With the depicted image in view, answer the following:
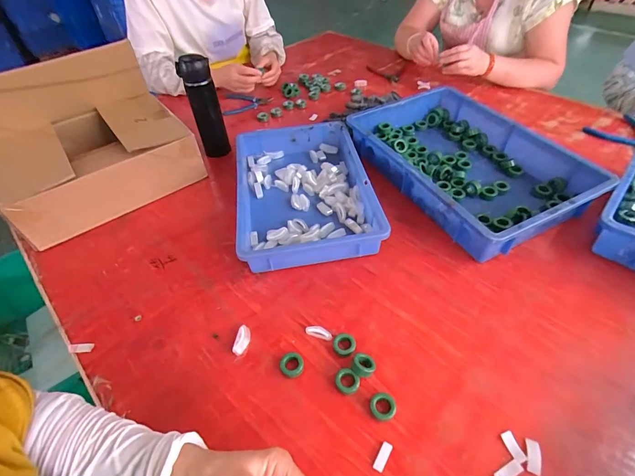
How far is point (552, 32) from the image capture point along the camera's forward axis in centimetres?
96.7

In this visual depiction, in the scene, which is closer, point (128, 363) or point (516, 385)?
point (516, 385)

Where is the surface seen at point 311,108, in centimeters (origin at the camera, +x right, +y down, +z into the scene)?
(-1.8, -36.7, 99.0)

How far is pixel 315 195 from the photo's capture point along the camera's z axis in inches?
27.97

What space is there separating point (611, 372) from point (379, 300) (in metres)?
0.31

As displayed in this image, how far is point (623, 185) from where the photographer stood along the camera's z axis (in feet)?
1.90

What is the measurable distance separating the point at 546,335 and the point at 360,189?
37.8 cm

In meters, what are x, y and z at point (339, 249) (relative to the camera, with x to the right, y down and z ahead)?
(0.036, 0.019, 0.559)

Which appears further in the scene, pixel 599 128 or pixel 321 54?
pixel 321 54

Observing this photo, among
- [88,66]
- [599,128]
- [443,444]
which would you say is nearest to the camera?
[443,444]

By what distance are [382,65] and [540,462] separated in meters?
1.14

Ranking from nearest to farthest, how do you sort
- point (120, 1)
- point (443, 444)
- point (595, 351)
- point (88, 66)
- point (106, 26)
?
point (443, 444) → point (595, 351) → point (88, 66) → point (120, 1) → point (106, 26)

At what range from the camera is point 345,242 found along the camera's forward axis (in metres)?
0.54

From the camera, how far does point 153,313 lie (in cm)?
54.0

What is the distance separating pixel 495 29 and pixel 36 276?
4.353ft

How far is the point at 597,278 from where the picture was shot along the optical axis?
0.56m

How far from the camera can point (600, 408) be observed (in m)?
0.42

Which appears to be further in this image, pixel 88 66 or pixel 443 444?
pixel 88 66

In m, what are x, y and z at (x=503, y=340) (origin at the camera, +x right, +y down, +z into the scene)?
(0.256, 0.142, 0.484)

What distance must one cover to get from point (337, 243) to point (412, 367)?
20.6cm

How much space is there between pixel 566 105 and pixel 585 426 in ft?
2.77

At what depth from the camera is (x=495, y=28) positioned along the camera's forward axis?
41.97 inches

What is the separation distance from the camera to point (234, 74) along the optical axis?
3.245ft
